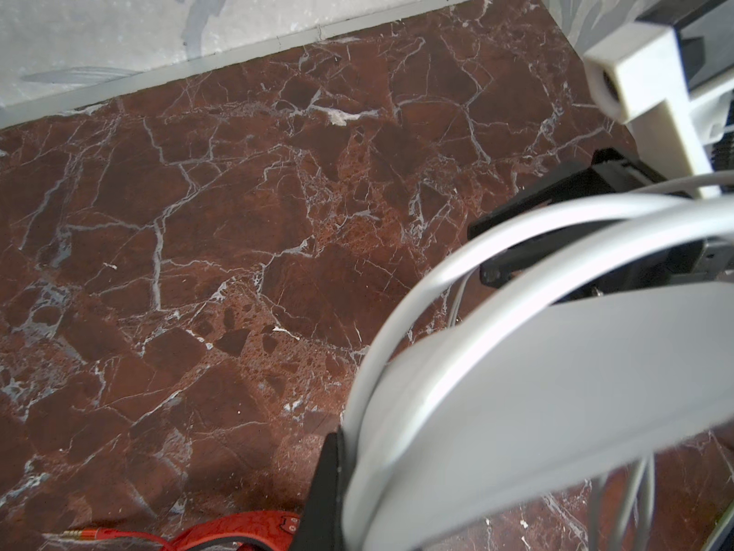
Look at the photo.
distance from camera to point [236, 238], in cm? Maybe 30.4 cm.
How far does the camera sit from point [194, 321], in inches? That's 10.9 in.
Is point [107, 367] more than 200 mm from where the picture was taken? yes
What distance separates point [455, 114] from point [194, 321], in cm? Approximately 39.5 cm.
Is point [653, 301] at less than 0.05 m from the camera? no
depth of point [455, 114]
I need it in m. The camera is 0.422 m from point [455, 114].
